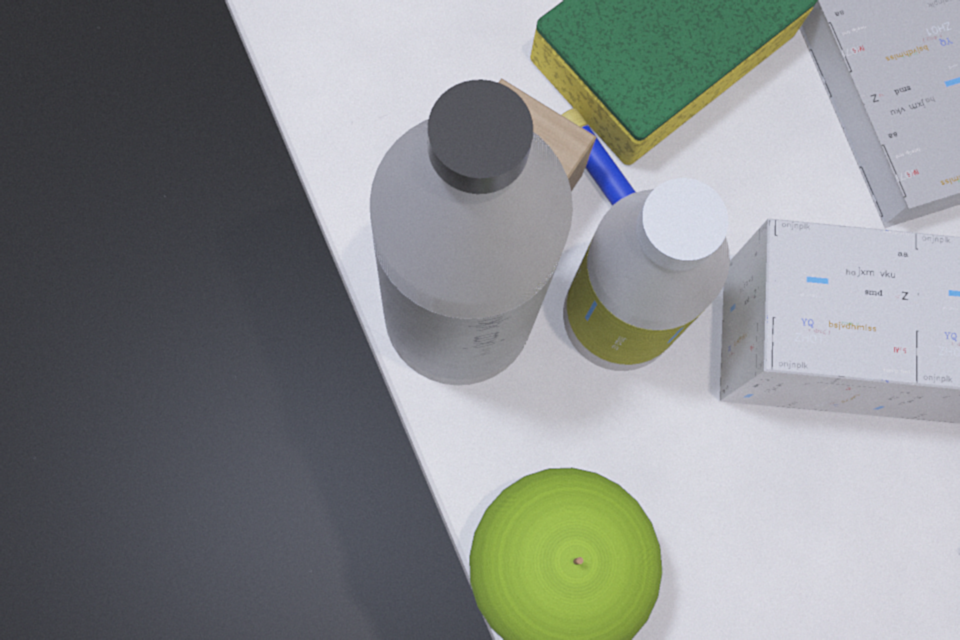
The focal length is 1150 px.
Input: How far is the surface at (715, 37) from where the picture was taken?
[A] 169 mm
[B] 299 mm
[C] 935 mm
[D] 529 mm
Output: [D] 529 mm
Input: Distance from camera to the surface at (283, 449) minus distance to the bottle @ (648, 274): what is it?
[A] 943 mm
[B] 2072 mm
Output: [A] 943 mm
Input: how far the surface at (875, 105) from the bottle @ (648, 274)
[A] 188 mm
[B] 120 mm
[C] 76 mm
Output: [A] 188 mm
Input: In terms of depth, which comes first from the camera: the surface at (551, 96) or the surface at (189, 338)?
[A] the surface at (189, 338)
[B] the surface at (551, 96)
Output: [B] the surface at (551, 96)
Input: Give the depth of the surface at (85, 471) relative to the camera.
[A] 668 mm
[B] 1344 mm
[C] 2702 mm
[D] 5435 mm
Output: [B] 1344 mm
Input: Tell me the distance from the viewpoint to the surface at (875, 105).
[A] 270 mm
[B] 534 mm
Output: [B] 534 mm
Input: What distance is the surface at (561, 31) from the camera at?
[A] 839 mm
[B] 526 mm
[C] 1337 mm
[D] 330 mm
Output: [B] 526 mm
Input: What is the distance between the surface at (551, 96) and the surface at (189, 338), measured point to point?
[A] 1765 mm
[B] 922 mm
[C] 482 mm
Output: [B] 922 mm
